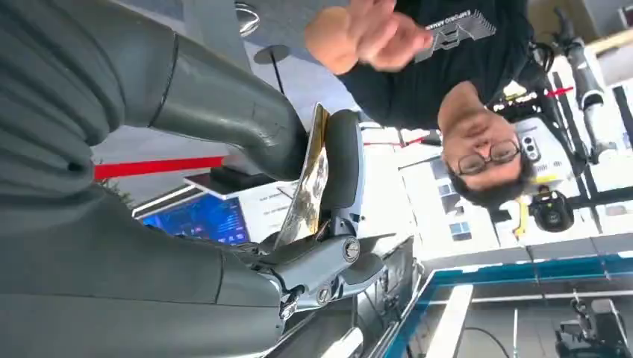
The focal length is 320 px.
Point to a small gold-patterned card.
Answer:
(306,187)

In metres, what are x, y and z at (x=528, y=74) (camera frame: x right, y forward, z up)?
(1.049, 1.582, 0.530)

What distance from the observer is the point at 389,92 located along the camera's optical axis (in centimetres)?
86.8

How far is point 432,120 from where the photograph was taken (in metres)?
0.908

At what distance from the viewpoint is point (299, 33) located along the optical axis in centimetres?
235.1

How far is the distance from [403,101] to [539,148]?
1.116 meters

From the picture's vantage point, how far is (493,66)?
0.861m

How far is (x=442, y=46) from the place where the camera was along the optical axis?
84.3 centimetres

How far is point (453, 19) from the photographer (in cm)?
82.5

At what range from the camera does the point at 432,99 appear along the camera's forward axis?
0.873m

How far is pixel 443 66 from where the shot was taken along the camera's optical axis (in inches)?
33.51

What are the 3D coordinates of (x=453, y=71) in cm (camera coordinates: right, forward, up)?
(36.3, 85.3, 29.1)

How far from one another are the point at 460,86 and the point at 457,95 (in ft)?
0.120
